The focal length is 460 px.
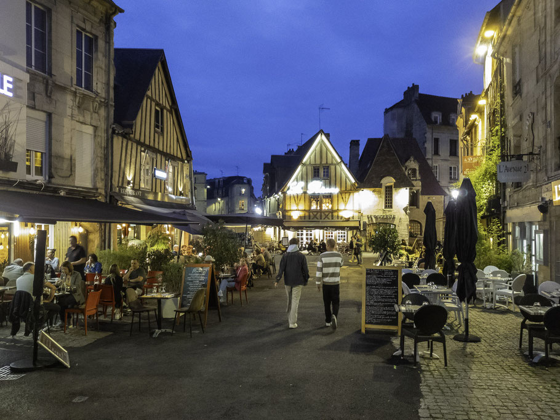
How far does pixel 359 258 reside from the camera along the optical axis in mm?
23797

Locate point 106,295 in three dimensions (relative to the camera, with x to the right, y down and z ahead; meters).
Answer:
(-3.33, 1.65, 8.88)

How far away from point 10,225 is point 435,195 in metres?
31.6

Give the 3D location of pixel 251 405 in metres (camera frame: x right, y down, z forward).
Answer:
(-0.30, 2.02, 4.79)

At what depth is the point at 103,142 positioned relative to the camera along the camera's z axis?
15.1 meters

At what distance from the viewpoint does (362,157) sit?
39.2 meters

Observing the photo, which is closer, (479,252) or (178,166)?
(479,252)

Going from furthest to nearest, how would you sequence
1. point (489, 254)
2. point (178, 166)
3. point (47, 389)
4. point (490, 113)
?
point (178, 166)
point (490, 113)
point (489, 254)
point (47, 389)

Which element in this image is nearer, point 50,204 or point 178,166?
point 50,204

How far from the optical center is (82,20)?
46.1ft

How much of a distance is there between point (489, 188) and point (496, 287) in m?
7.28

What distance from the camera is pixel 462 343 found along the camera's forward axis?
7391mm

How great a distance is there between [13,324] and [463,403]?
7.02m

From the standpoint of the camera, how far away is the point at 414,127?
137 feet

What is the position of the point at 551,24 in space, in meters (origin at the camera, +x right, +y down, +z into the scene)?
(6.33, -4.31, 10.77)

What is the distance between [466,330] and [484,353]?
2.55 ft

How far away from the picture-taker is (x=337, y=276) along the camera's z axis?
28.0 ft

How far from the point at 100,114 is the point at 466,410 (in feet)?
45.1

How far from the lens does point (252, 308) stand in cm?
1073

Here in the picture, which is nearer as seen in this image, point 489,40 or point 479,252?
point 479,252

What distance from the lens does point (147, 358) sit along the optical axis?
21.5 ft

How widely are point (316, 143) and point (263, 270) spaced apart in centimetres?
1781

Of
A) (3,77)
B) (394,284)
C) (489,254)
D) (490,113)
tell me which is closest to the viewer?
(394,284)
